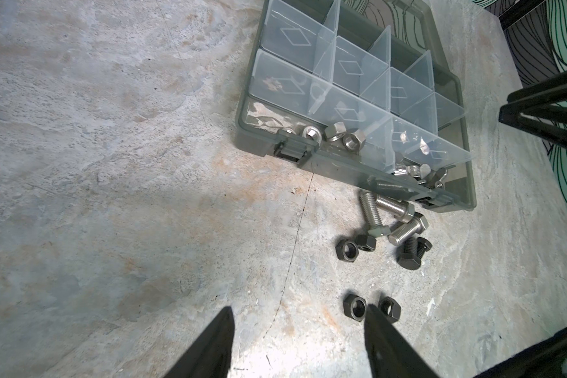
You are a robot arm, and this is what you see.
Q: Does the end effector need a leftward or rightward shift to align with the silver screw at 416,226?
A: Horizontally, the silver screw at 416,226 is offset from the gripper to the right.
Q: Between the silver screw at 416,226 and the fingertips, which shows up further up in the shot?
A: The silver screw at 416,226 is further up in the shot.
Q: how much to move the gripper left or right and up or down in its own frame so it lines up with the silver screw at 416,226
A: To center the silver screw at 416,226 on the tool axis, the gripper moves 14.5 cm right and 6.5 cm down.
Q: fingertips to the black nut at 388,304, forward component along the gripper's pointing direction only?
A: Along where the gripper points, the separation between its tips and the black nut at 388,304 is 9.0 cm.
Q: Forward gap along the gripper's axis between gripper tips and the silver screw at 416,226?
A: Along the tool axis, the silver screw at 416,226 sits beyond the tool tip by 15.2 cm.
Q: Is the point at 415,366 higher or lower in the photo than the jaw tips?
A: In the photo, the point at 415,366 appears lower than the jaw tips.
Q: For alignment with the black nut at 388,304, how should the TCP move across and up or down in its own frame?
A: To center the black nut at 388,304 on the tool axis, the gripper moves 9.6 cm right and 11.4 cm down.
